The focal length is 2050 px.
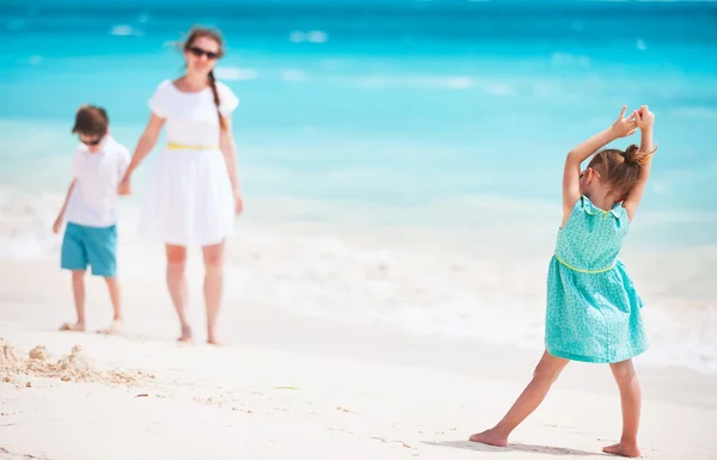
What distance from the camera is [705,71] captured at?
34.2m

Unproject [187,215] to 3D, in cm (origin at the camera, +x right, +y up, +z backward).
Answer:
(-84, 7, -1005)

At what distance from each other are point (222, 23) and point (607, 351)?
53.5 metres

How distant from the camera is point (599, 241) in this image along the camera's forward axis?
6.68 meters

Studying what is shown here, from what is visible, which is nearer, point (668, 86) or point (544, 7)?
point (668, 86)

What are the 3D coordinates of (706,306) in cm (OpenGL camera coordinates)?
(206, -45, -1211)

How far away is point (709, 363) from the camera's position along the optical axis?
33.2ft

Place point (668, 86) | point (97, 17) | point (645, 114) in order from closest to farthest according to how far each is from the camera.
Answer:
point (645, 114), point (668, 86), point (97, 17)

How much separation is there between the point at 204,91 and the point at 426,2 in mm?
62901

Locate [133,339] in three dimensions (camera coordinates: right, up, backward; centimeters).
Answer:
(-108, -53, -986)

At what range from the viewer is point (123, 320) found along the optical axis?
36.2 feet

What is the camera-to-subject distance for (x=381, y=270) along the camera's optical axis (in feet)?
45.2

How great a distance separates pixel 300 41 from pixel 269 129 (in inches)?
950

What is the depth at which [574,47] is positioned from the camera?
44.2 meters

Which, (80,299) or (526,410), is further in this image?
(80,299)

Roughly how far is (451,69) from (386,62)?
2.80 m

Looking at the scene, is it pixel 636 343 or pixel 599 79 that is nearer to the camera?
pixel 636 343

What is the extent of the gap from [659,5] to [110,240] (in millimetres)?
51685

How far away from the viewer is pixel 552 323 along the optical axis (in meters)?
6.79

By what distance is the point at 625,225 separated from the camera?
6.78m

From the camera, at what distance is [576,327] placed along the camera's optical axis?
668 cm

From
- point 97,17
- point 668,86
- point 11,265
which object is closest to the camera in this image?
point 11,265

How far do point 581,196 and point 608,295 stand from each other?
34 centimetres
